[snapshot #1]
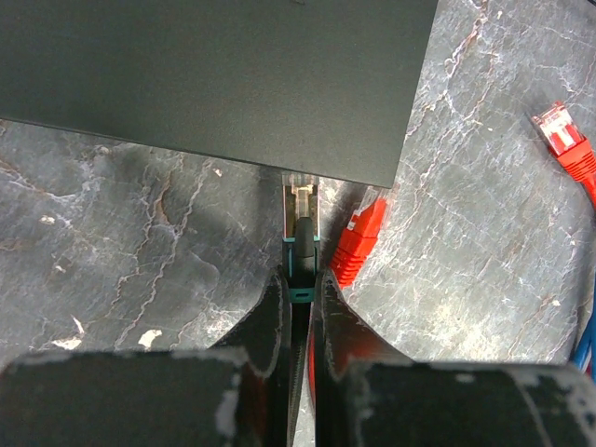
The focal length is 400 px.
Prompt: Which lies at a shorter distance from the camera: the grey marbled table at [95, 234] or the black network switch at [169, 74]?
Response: Looking at the grey marbled table at [95, 234] and the black network switch at [169, 74], what sits nearer the lens is the black network switch.

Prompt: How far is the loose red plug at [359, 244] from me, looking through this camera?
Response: The loose red plug at [359, 244] has a depth from the camera of 14.6 cm.

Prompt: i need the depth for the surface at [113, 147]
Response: The camera is separated from the surface at [113, 147] by 12.4 cm.

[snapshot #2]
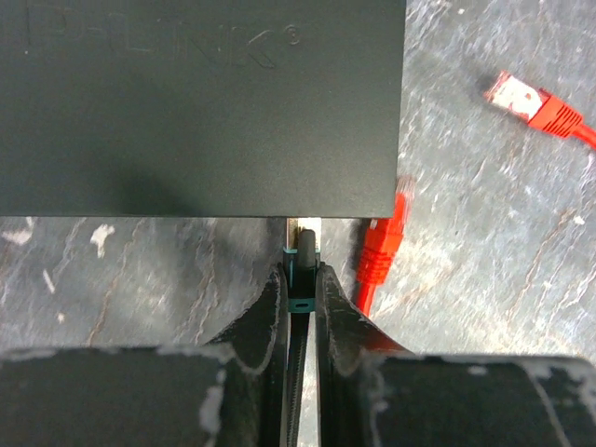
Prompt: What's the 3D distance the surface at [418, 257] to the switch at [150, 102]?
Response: The Euclidean distance from the surface at [418, 257] to the switch at [150, 102] measures 11.4 cm.

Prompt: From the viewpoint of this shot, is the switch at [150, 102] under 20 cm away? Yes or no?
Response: Yes.

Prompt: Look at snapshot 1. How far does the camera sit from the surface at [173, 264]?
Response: The photo places the surface at [173, 264] at a depth of 14.0 cm.

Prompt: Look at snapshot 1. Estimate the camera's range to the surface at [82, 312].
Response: Along the camera's viewing axis, the surface at [82, 312] is 13.4 cm out.

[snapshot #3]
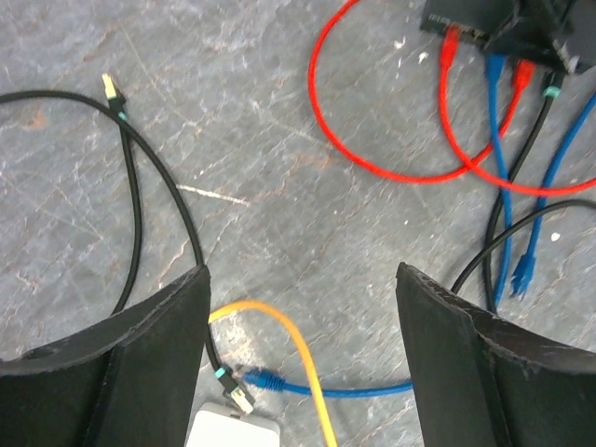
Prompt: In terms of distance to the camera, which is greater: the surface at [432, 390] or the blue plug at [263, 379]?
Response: Of the surface at [432, 390] and the blue plug at [263, 379], the more remote from the camera is the blue plug at [263, 379].

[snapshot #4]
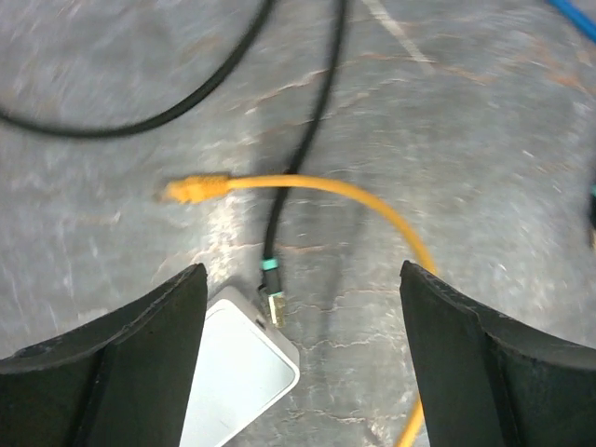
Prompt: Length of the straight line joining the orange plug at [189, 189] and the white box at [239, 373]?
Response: The direct distance between the orange plug at [189, 189] and the white box at [239, 373] works out to 11.3 cm.

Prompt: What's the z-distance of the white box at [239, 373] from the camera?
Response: The scene depth at the white box at [239, 373] is 24.0 cm.

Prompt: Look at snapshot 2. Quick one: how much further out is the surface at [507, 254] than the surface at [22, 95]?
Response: From the camera, the surface at [507, 254] is more distant than the surface at [22, 95] by 6.5 cm.

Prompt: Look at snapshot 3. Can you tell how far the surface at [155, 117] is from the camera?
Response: The photo places the surface at [155, 117] at a depth of 36.2 cm.

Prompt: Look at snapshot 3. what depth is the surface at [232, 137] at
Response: The surface at [232, 137] appears at a camera distance of 36.0 cm.

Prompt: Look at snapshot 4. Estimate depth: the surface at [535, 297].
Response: The distance between the lens and the surface at [535, 297] is 25.2 cm.

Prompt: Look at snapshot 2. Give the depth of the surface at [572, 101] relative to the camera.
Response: The surface at [572, 101] appears at a camera distance of 16.9 cm.

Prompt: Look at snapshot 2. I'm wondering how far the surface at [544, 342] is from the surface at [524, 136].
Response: The estimated distance from the surface at [544, 342] to the surface at [524, 136] is 9.6 cm.

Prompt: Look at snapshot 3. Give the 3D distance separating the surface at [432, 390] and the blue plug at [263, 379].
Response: The surface at [432, 390] and the blue plug at [263, 379] sit about 25.2 cm from each other.

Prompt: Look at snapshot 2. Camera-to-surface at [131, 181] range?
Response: The estimated depth of the surface at [131, 181] from the camera is 11.5 cm.

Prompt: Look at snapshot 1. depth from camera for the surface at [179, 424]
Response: The surface at [179, 424] has a depth from the camera of 3.0 cm.

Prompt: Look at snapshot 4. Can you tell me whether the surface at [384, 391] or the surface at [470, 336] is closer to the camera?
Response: Comparing the surface at [384, 391] with the surface at [470, 336], the nearer to the camera is the surface at [470, 336].

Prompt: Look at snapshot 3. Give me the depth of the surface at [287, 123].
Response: The depth of the surface at [287, 123] is 36.2 cm.

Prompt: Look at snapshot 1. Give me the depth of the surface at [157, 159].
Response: The distance between the camera and the surface at [157, 159] comes out to 12.9 cm.

